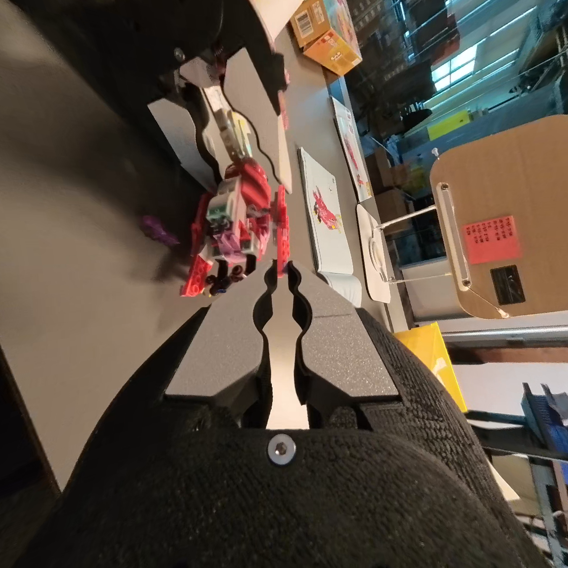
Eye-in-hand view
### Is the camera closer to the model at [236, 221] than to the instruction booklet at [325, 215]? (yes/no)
yes

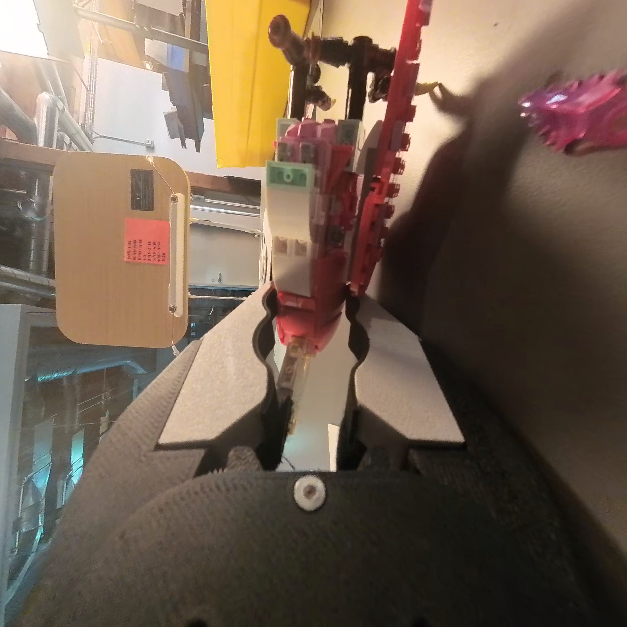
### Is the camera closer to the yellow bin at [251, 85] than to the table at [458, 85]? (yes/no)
no

